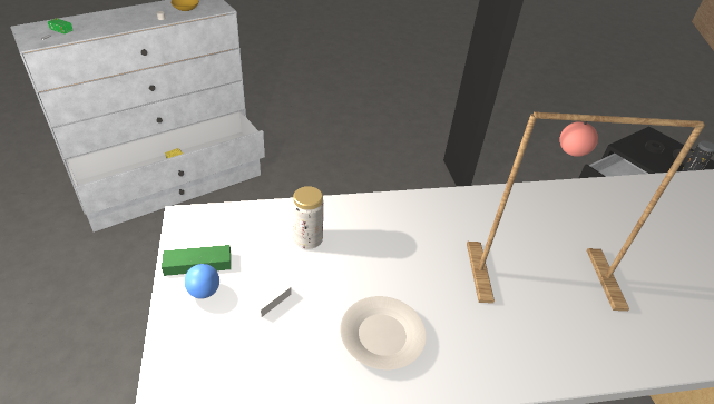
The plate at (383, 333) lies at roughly 948 millimetres from the camera.
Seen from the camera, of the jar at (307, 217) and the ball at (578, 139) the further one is the jar.
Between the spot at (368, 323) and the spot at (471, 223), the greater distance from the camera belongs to the spot at (471, 223).
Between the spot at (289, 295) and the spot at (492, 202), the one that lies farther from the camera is the spot at (492, 202).
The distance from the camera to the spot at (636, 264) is 1132 millimetres.
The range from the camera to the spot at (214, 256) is 1026 millimetres.
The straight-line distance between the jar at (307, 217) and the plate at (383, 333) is 271 millimetres.
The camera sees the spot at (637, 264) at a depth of 1132 millimetres.
